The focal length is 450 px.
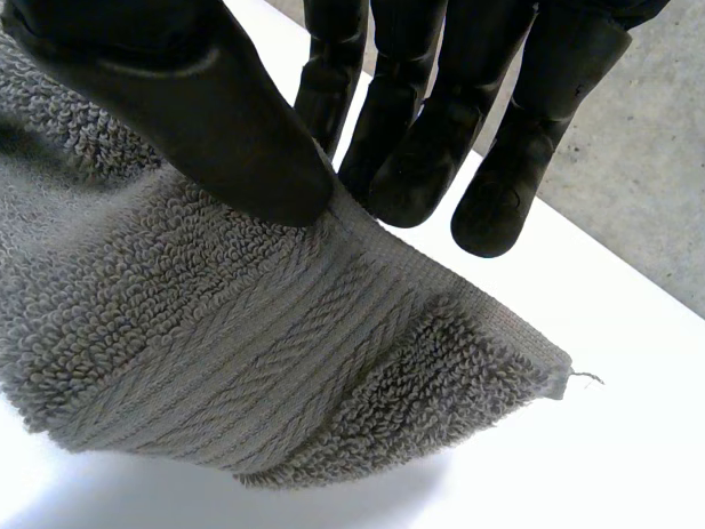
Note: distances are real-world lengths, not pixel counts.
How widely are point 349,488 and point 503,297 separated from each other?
0.814 feet

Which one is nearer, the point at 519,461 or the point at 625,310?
the point at 519,461

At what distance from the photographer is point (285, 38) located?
670 millimetres

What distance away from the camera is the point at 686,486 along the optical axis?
0.369m

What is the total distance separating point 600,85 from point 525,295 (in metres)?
0.298

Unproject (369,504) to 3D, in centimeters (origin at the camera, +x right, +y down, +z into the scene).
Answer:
(1.0, 14.6, 27.4)

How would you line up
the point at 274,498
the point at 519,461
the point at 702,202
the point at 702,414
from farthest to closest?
the point at 702,202, the point at 702,414, the point at 519,461, the point at 274,498

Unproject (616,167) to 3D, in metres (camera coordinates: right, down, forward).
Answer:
(0.332, -0.122, 0.565)

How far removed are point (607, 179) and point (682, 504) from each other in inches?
14.75

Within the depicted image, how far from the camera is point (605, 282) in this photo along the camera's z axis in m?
0.532

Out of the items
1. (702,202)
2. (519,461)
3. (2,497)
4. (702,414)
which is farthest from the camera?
(702,202)

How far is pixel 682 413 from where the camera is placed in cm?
42.8

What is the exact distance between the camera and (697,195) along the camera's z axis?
52.9 cm

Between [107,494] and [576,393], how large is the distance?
1.192ft

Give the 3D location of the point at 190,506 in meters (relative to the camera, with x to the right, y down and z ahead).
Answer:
(-0.086, 0.129, 0.238)

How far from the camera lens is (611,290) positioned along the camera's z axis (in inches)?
20.63

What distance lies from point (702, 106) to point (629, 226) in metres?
0.153

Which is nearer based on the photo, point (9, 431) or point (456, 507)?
point (9, 431)

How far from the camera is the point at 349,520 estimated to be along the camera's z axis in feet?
0.864

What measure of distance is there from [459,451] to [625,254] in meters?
0.414

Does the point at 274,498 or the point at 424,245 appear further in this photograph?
the point at 424,245

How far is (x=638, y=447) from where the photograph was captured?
381mm

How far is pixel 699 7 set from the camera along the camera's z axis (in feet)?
1.586
